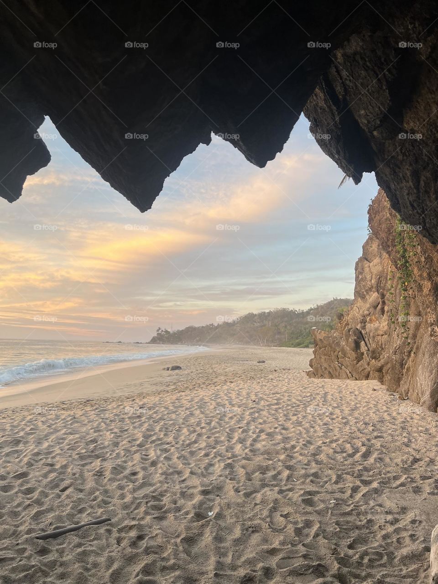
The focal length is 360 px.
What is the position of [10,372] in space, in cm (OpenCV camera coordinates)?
(-1298, 505, 2242)

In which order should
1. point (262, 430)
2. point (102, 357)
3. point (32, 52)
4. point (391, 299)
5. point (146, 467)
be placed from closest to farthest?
point (32, 52) < point (146, 467) < point (262, 430) < point (391, 299) < point (102, 357)

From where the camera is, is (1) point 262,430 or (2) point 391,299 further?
(2) point 391,299

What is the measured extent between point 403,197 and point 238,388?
34.5ft

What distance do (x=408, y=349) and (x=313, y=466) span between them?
6.82m

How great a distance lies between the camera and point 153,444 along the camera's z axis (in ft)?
23.5

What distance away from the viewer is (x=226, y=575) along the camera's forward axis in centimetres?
350

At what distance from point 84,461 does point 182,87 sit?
237 inches

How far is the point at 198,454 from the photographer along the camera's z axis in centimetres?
653

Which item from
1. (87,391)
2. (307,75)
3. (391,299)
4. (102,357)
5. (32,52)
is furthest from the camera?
(102,357)

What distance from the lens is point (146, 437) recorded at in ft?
24.9

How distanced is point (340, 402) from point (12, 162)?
1005 centimetres

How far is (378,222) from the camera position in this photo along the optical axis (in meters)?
13.5

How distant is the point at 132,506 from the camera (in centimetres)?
473

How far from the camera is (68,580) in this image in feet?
11.1

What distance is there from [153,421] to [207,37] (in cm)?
798

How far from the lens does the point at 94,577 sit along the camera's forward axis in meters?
3.46

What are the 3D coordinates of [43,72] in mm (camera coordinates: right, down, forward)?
(-2104, -2629, 4316)

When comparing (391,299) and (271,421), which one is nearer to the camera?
(271,421)

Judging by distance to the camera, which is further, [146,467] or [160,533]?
[146,467]

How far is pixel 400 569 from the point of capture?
11.7ft

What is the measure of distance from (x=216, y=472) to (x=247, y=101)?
5.54 metres

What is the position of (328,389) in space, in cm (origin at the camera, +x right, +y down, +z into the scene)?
(393, 350, 1294)
